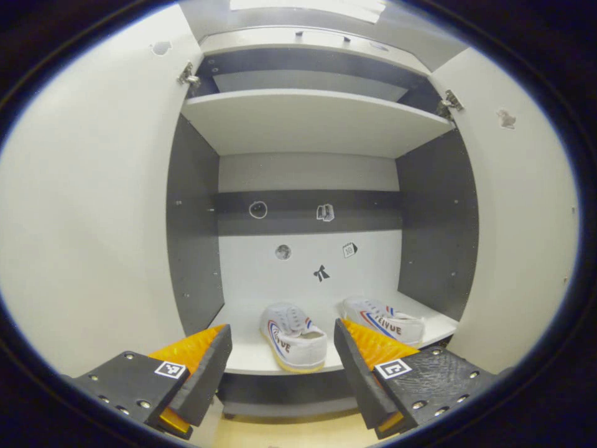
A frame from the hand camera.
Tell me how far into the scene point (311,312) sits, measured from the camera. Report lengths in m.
0.456
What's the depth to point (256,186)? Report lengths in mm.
501
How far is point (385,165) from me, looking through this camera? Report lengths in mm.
550
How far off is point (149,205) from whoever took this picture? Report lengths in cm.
17.9
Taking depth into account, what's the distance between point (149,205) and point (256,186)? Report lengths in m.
0.338
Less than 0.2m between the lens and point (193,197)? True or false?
false
